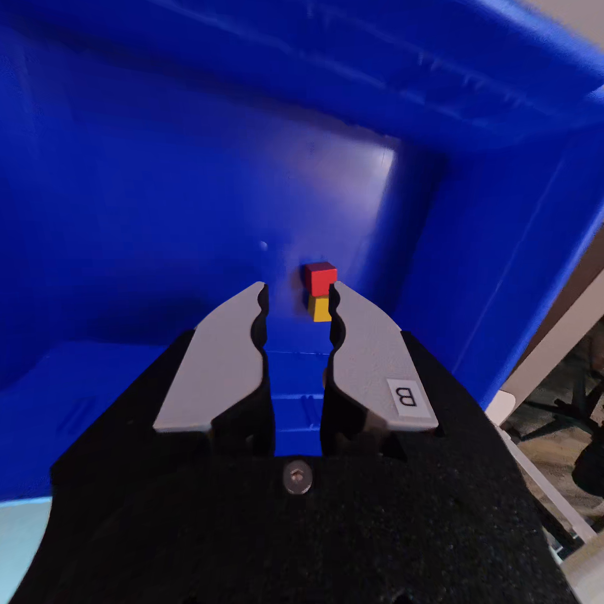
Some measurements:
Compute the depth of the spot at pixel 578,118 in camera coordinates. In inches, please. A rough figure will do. 5 inches
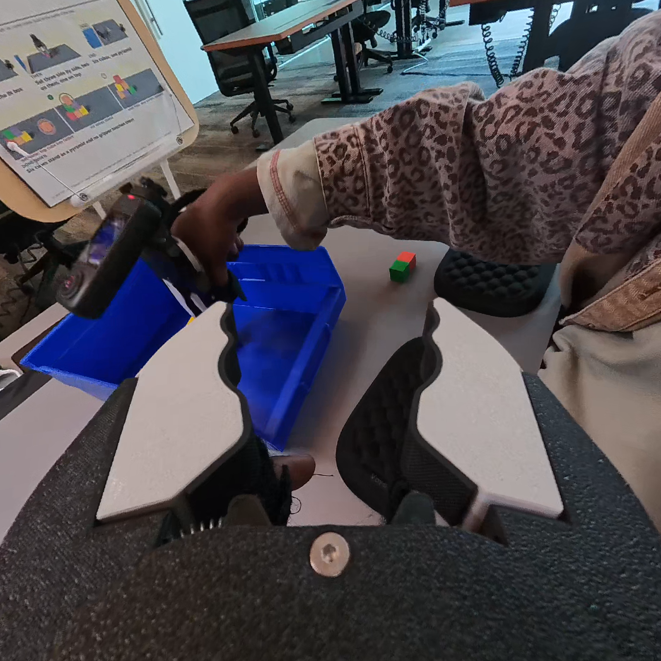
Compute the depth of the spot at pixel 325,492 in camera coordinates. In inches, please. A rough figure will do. 12 inches
